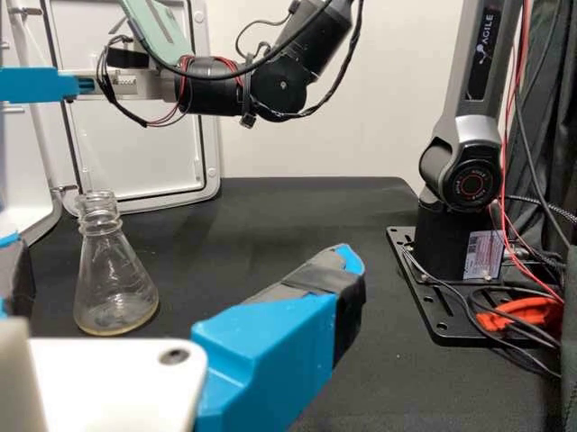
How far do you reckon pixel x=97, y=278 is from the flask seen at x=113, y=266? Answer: about 0.6 in
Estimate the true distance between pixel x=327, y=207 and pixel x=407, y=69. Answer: about 13.8 in
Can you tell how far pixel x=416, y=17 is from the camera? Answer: about 31.5 in
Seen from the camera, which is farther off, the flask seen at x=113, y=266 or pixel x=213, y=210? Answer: pixel x=213, y=210
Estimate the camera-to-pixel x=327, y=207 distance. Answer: about 28.7 in
